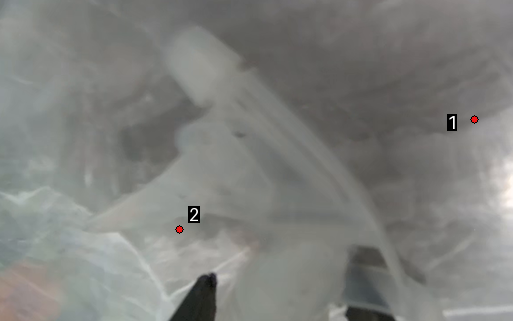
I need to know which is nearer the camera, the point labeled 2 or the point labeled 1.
point labeled 1

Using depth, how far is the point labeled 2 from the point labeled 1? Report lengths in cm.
10.5

